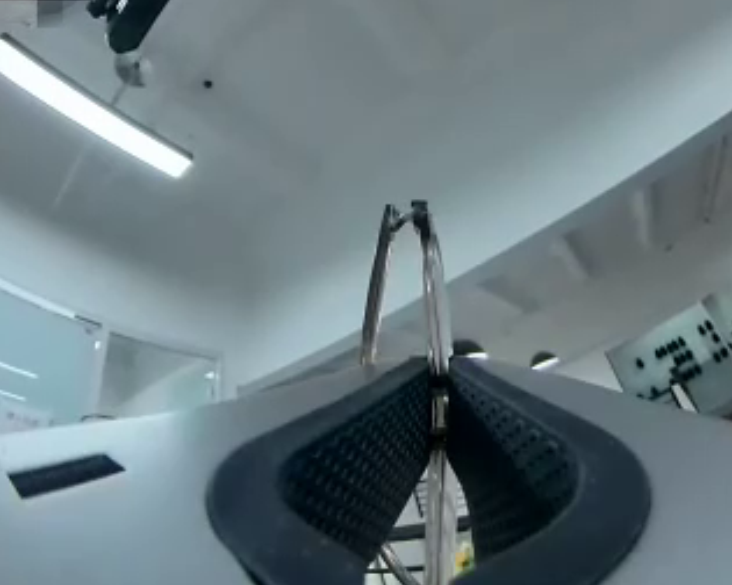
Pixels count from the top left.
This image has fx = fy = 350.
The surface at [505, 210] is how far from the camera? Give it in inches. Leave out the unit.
71.1

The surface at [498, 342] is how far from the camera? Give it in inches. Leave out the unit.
279.7

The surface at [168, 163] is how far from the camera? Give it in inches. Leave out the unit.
71.0

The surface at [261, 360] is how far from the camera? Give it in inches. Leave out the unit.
117.3

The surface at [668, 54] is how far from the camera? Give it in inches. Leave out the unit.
47.6

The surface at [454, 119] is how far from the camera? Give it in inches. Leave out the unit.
88.8

